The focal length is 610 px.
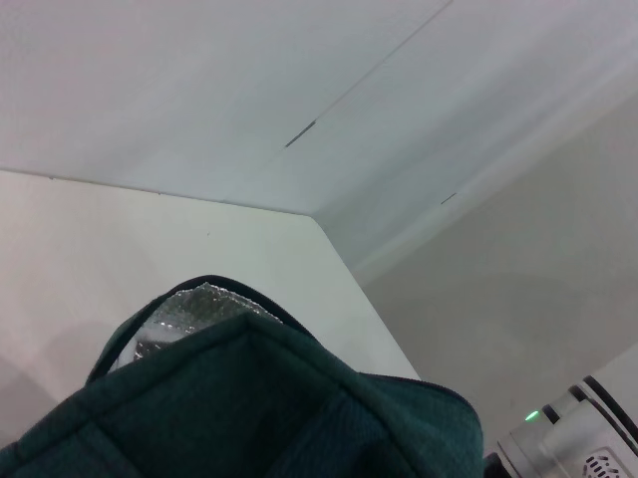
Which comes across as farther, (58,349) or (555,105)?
(555,105)

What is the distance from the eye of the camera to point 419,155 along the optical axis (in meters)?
0.966

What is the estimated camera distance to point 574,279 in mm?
1581

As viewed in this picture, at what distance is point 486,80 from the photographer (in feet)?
2.760

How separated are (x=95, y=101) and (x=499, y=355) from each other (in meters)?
1.430

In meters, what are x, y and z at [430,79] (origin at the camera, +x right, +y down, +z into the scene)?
(0.140, -0.196, 0.730)

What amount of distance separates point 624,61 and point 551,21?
486 millimetres

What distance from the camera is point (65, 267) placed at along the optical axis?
0.430m

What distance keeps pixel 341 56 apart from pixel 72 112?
25.4 centimetres

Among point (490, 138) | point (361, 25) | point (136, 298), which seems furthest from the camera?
point (490, 138)

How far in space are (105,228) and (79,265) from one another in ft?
0.195

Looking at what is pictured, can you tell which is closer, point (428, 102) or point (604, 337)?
point (428, 102)

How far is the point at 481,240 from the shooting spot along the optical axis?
5.379 feet

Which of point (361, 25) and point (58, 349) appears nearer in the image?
point (58, 349)

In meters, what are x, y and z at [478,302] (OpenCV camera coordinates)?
(0.446, 0.163, 1.647)

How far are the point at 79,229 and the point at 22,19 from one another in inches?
6.75

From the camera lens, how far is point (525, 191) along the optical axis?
1.603 meters

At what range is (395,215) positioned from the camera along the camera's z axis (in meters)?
1.210

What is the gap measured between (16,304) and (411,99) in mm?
528

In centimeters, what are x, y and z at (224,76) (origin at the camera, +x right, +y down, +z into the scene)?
(-7.1, -13.5, 49.3)

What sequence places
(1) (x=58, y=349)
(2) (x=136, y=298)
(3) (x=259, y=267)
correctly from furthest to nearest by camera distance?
(3) (x=259, y=267), (2) (x=136, y=298), (1) (x=58, y=349)

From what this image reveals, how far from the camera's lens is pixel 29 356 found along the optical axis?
35.8 centimetres

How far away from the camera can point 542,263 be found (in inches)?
62.99
